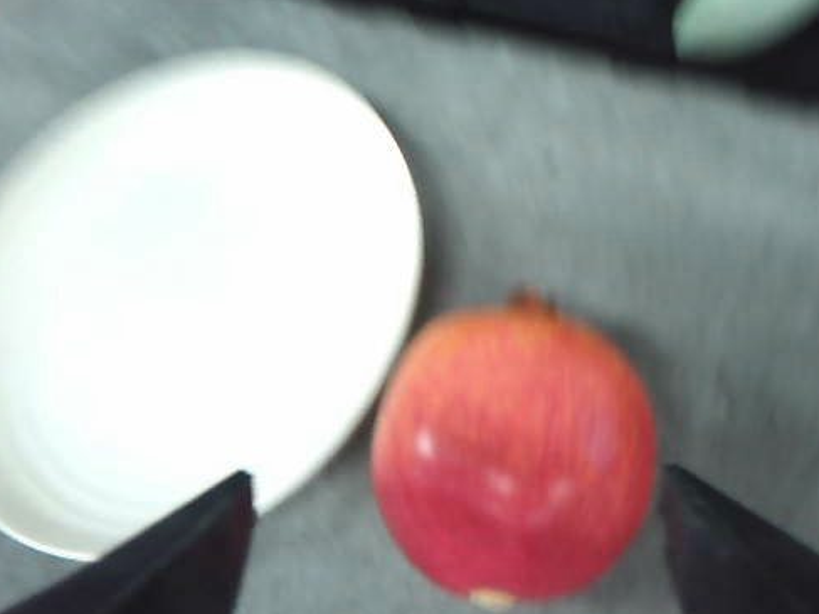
- the pomegranate measured width: 3 inches
- farthest of the pomegranate and the plate at (174,305): the plate
